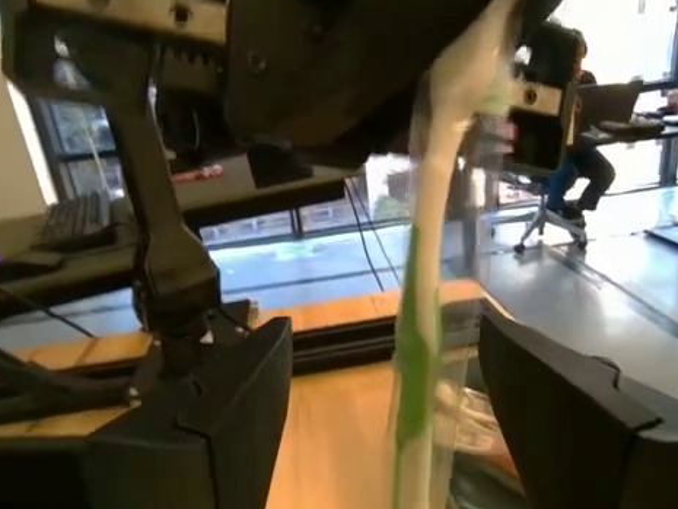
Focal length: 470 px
<question>Would the jaws have to travel up or down in the wrist-cam image to be aimed directly at the wrapped toothbrush at <435, 251>?</question>
<answer>up</answer>
<question>Left/right offset of the wrapped toothbrush at <435, 251> with respect to the end effector? I need it in millimeters. Leave out the unit. Use signs: + is right.</question>
<answer>+7</answer>
